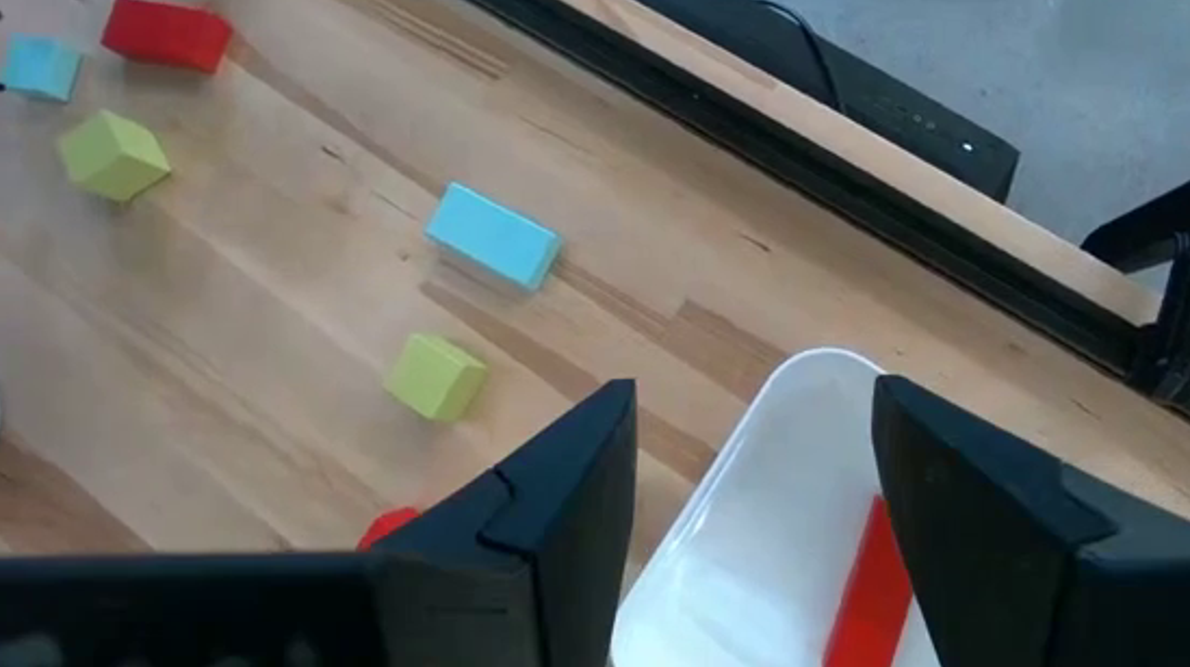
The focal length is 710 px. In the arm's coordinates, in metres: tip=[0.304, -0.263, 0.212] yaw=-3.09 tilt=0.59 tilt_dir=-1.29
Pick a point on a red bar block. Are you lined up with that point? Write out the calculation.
Red bar block: at (863, 642)
Spot straight below the gripper: (792, 425)
Offset right in the picture: about 0.028 m
Offset up in the picture: about -0.091 m
Picture right, in the arm's axes = (cos(yaw), sin(yaw)) = (cos(-3.09), sin(-3.09)) = (-0.999, -0.052)
Picture up, in the arm's axes = (-sin(yaw), cos(yaw)) = (0.052, -0.999)
Move = offset right * picture right + offset up * picture up = 0.028 * (-0.999, -0.052) + (-0.091) * (0.052, -0.999) = (-0.033, 0.089) m
Target = tip + move = (0.304, -0.263) + (-0.033, 0.089) = (0.271, -0.174) m
Length of the move = sqrt((-0.033)^2 + 0.089^2) = 0.095 m
Lined up (within 0.02 m)? 0.095 >= 0.02, so no
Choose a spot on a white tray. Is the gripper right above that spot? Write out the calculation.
White tray: at (729, 609)
Spot straight below the gripper: (792, 425)
Offset right in the picture: about -0.029 m
Offset up in the picture: about -0.082 m
Picture right, in the arm's axes = (cos(yaw), sin(yaw)) = (cos(-3.09), sin(-3.09)) = (-0.999, -0.052)
Picture up, in the arm's axes = (-sin(yaw), cos(yaw)) = (0.052, -0.999)
Move = offset right * picture right + offset up * picture up = -0.029 * (-0.999, -0.052) + (-0.082) * (0.052, -0.999) = (0.025, 0.083) m
Target = tip + move = (0.304, -0.263) + (0.025, 0.083) = (0.329, -0.180) m
Length of the move = sqrt(0.025^2 + 0.083^2) = 0.087 m
Lined up (within 0.02 m)? 0.087 >= 0.02, so no
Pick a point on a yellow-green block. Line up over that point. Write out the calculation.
Yellow-green block: at (111, 152)
Spot straight below the gripper: (792, 425)
Offset right in the picture: about -0.344 m
Offset up in the picture: about 0.136 m
Picture right, in the arm's axes = (cos(yaw), sin(yaw)) = (cos(-3.09), sin(-3.09)) = (-0.999, -0.052)
Picture up, in the arm's axes = (-sin(yaw), cos(yaw)) = (0.052, -0.999)
Move = offset right * picture right + offset up * picture up = -0.344 * (-0.999, -0.052) + 0.136 * (0.052, -0.999) = (0.351, -0.118) m
Target = tip + move = (0.304, -0.263) + (0.351, -0.118) = (0.655, -0.381) m
Length of the move = sqrt(0.351^2 + (-0.118)^2) = 0.370 m
Lined up already (within 0.02 m)? 0.370 >= 0.02, so no
